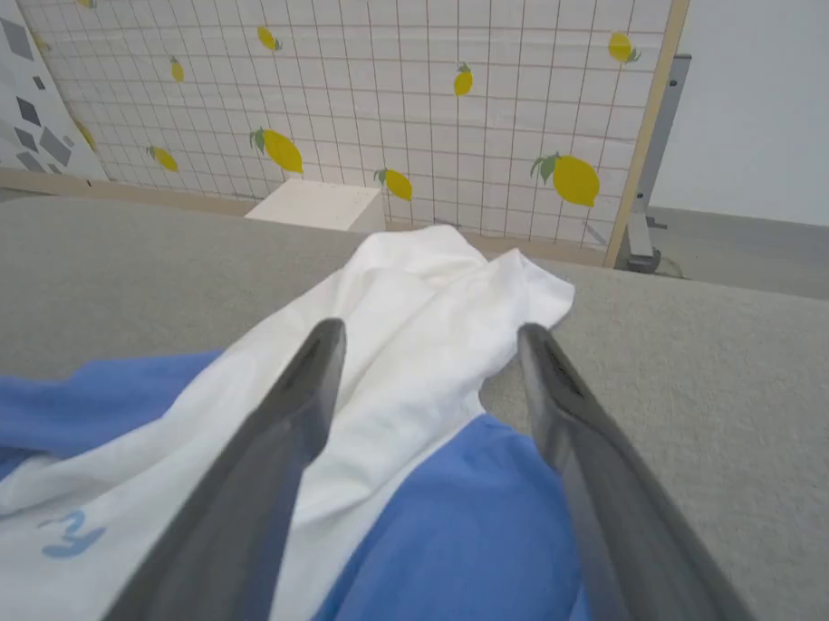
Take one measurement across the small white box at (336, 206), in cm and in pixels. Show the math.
True size ≈ 24.5 cm
Edges: (266, 198), (382, 212)
Size in pixels = √((382 - 266)² + (212 - 198)²) = 117 px
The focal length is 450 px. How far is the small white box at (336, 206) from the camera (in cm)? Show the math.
Depth = focal length × true size / size in pixels = 450 × 24.5 / 117 = 94.2 cm
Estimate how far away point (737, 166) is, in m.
0.852
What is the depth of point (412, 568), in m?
0.170
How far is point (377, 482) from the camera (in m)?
0.184
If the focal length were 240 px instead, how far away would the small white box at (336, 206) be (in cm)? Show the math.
Depth = focal length × true size / size in pixels = 240 × 24.5 / 117 = 50.3 cm
